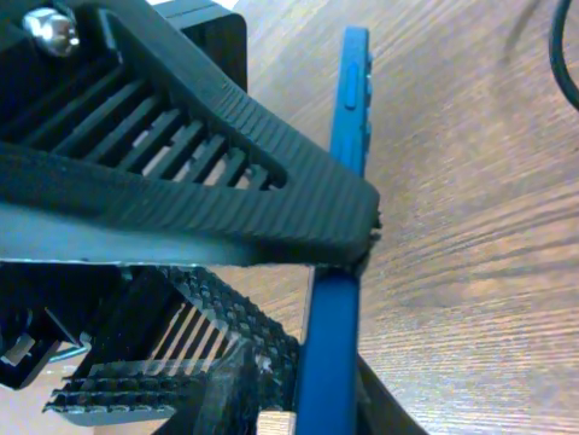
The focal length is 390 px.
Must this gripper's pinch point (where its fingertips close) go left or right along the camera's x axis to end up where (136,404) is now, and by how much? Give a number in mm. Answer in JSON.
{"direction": "left", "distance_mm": 47}

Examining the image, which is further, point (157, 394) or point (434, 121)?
point (434, 121)

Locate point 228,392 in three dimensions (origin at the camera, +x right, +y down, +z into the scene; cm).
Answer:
(-1.0, 3.0, 6.8)

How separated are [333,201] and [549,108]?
0.601 feet

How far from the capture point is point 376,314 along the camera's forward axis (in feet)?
0.831

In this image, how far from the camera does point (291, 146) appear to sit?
0.222 ft

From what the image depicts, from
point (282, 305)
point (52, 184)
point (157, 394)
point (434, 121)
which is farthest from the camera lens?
point (282, 305)

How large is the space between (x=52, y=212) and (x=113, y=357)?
96mm

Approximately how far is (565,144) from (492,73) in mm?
61

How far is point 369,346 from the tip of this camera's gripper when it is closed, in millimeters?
175

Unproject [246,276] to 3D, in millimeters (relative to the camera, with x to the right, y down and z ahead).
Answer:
(-42, 58, 388)

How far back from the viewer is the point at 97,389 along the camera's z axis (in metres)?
0.120

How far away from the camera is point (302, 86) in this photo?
0.366 meters

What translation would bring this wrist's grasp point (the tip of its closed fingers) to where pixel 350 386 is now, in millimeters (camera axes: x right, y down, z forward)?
(8, -10, -38)

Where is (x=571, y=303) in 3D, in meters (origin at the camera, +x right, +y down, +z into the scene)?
(0.125, 0.038, 0.170)

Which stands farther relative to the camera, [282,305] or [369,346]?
[282,305]

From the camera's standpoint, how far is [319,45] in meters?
0.355

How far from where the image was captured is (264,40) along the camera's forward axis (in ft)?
1.444

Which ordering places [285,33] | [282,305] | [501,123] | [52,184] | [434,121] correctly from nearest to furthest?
1. [52,184]
2. [501,123]
3. [434,121]
4. [282,305]
5. [285,33]

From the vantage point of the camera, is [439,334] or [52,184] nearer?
[52,184]

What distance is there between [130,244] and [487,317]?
0.195 meters

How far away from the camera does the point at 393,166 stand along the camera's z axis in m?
0.262

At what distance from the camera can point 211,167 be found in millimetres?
67

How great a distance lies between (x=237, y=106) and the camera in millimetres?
70

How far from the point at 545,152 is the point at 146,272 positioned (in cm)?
19.0

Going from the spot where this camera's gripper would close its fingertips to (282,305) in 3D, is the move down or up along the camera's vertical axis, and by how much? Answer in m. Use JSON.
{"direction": "down", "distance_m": 0.040}
